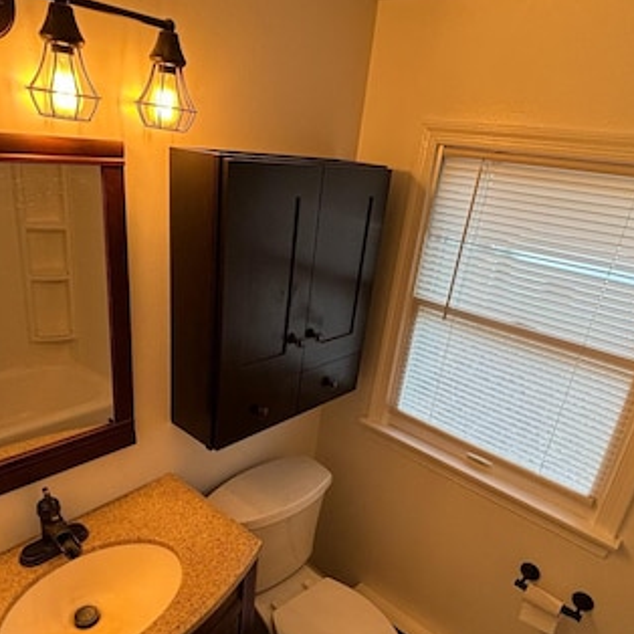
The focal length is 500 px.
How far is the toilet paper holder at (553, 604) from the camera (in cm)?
150.4
